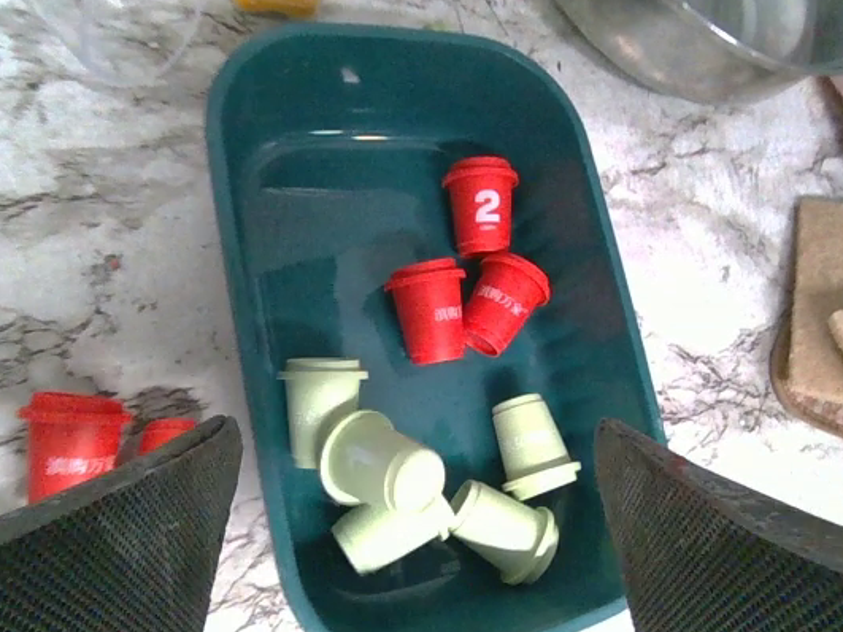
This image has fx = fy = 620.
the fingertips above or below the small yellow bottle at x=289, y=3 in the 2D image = below
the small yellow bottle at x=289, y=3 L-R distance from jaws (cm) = 5.7 to the left
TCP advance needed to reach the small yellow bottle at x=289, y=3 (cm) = 23.7
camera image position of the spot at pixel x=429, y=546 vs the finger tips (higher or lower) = lower
